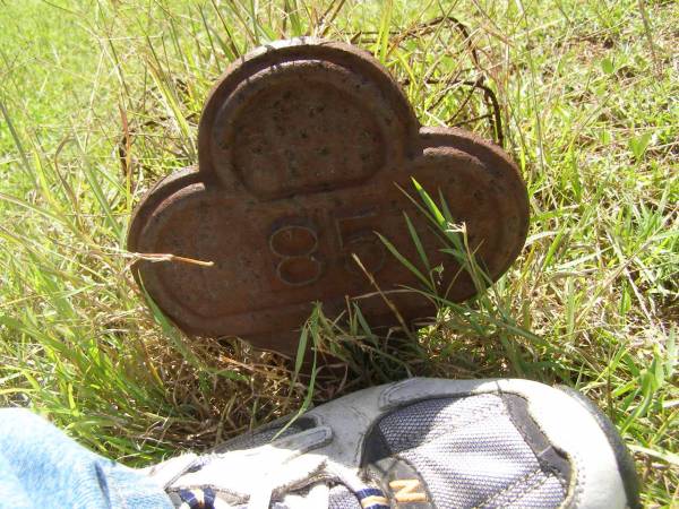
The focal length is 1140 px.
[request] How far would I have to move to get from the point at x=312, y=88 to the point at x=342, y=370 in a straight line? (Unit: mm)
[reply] 195 mm
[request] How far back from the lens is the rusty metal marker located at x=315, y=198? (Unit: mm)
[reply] 639 mm
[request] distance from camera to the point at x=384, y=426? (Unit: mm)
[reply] 652 mm
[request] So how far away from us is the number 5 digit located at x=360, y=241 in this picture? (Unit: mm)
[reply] 656 mm
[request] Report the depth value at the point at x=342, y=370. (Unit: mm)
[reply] 714 mm
